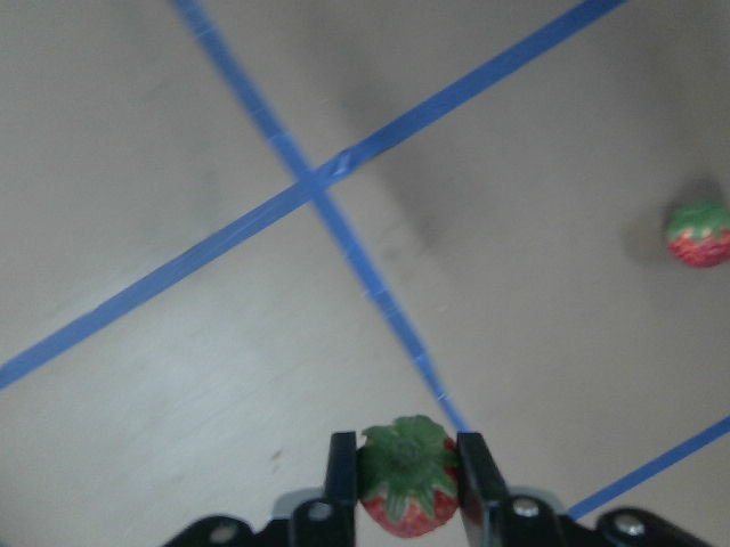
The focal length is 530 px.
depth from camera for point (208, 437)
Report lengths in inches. 10.6 inches
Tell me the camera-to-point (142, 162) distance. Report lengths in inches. 9.1 inches
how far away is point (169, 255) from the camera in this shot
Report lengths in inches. 9.6 inches
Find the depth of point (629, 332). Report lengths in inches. 11.0 inches
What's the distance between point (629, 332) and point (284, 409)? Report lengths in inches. 7.3 inches
